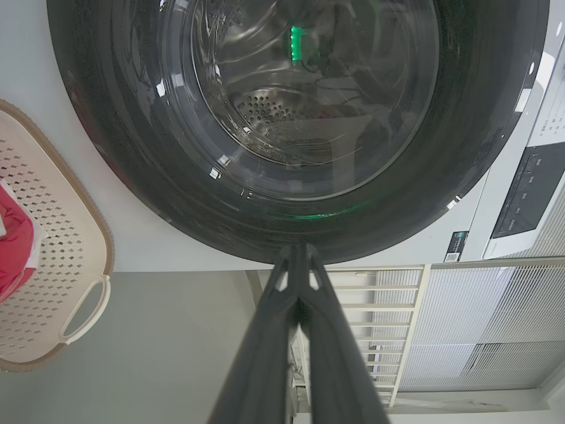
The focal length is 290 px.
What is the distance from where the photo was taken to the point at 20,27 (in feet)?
1.033

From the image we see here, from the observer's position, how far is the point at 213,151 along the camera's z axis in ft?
1.312

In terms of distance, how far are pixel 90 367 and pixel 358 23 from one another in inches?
30.24

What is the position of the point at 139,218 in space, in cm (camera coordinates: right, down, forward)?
(-22.6, 1.1, 46.5)

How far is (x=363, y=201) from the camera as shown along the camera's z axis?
0.378m

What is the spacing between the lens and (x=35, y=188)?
419mm

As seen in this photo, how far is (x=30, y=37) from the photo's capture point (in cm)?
32.0

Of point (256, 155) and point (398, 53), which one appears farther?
point (256, 155)

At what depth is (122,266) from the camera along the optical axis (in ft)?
1.778

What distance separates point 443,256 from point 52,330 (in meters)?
0.586

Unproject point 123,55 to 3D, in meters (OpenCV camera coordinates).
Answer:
(-0.165, -0.163, 0.296)

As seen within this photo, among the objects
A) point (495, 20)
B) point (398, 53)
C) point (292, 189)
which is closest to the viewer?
point (495, 20)

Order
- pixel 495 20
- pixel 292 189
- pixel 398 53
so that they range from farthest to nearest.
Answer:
pixel 292 189, pixel 398 53, pixel 495 20

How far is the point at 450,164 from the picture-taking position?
1.063 feet

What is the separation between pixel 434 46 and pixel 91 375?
0.814m

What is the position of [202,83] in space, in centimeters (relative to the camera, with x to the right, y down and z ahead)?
(-10.0, -16.2, 36.0)

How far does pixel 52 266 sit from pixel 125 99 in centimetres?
31.8

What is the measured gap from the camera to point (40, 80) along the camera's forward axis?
348 millimetres

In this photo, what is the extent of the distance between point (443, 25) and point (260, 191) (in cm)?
28.2

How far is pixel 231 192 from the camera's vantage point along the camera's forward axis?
1.296 ft

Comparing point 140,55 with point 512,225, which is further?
point 512,225

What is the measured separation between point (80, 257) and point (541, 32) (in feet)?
2.138
